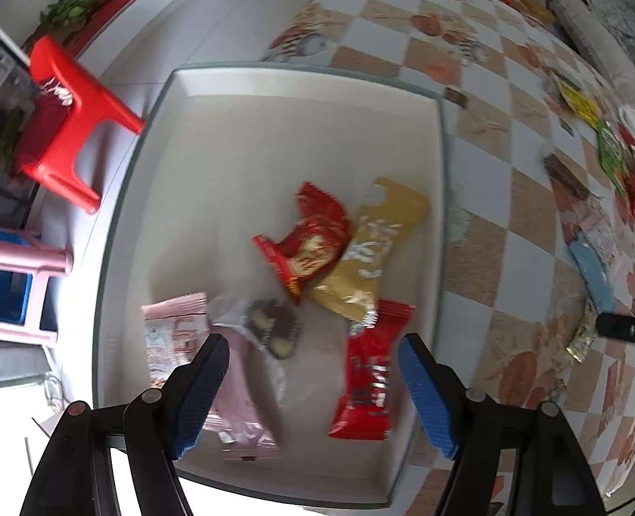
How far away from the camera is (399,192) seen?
0.614 ft

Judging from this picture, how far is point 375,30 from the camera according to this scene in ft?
0.771

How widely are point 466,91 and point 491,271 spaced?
0.182 m

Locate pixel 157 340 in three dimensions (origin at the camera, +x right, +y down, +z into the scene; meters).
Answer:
(-0.099, 0.051, 0.151)

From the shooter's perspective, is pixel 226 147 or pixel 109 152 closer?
pixel 226 147

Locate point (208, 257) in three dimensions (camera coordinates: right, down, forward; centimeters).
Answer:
(-7.3, 0.0, 18.2)

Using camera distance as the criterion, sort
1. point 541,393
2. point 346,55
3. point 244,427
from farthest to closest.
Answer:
point 346,55 → point 541,393 → point 244,427

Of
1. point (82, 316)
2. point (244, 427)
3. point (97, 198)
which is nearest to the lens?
point (244, 427)

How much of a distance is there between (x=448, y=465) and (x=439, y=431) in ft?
0.538

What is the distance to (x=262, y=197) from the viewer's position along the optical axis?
0.190m

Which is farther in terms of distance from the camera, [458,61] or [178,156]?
[458,61]

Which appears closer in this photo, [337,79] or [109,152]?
[337,79]

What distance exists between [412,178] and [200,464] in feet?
0.835

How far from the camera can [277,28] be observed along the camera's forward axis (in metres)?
0.944

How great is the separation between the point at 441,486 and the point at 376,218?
0.722 ft

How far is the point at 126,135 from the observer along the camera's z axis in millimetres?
839

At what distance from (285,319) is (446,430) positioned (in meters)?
0.108

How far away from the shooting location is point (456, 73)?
0.748 feet

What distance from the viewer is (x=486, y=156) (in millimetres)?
211

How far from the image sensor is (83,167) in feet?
2.690

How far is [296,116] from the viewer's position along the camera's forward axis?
8.00 inches

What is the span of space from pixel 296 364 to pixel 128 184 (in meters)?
0.166

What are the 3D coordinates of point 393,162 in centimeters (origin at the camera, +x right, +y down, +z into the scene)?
(5.7, -7.1, 19.8)
